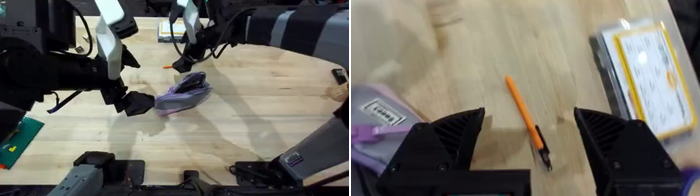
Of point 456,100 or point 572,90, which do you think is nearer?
point 456,100

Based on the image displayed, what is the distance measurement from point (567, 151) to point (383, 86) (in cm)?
26.5

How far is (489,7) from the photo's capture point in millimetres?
307

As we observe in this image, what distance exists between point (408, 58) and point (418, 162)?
197 mm

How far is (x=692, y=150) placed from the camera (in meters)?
0.334

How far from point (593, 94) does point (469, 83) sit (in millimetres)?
190

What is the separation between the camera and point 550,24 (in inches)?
12.59

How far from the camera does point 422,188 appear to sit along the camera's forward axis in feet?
0.380

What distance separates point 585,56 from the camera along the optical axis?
0.322 metres

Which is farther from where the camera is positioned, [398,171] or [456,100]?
[456,100]

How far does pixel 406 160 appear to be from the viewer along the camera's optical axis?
13.5 centimetres

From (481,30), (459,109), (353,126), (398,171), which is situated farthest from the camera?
(481,30)

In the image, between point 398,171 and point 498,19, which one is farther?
point 498,19

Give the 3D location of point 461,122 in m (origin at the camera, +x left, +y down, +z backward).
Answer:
(0.060, 0.025, -0.180)

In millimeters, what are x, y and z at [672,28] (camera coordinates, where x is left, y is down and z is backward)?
(-232, -107, -319)

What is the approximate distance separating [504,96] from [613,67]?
0.538 feet

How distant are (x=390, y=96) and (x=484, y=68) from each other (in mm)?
122

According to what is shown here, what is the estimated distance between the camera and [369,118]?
203 millimetres

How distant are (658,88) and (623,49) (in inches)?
3.08

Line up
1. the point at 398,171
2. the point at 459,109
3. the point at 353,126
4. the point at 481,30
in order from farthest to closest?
the point at 481,30 → the point at 459,109 → the point at 353,126 → the point at 398,171

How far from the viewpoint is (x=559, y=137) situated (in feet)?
0.976

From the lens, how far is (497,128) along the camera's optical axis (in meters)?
0.284

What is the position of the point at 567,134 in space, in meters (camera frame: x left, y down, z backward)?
(-0.059, 0.059, -0.300)
